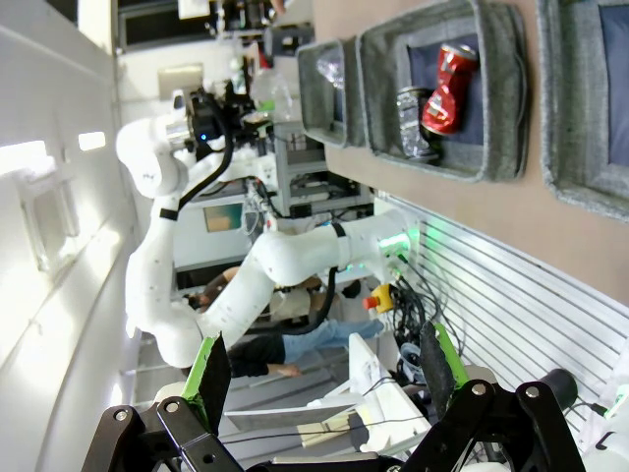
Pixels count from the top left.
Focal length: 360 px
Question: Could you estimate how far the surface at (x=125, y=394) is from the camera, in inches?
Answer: 124.2

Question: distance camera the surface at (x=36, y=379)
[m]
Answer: 1.730

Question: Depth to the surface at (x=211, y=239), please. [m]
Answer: 5.052

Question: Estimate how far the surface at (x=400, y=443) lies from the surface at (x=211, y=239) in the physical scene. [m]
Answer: 4.665

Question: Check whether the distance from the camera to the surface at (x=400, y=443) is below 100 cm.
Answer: Yep

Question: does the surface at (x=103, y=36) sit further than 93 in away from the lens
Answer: Yep

